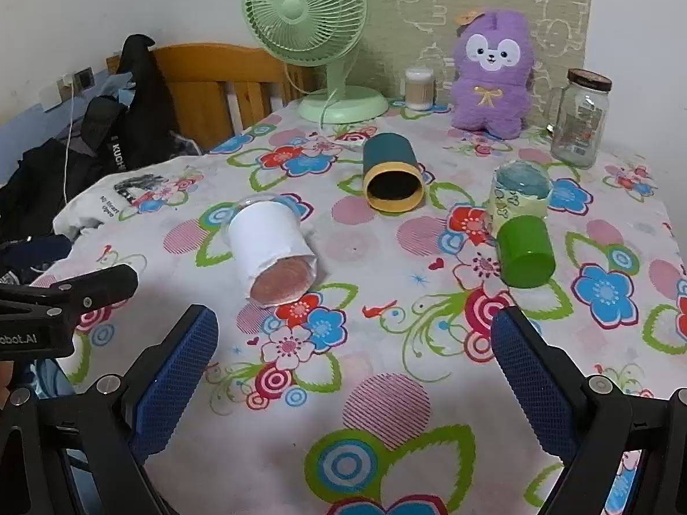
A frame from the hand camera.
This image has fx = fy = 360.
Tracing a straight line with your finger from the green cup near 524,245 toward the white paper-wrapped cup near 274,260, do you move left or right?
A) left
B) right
A
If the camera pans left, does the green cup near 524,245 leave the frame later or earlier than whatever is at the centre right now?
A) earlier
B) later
A
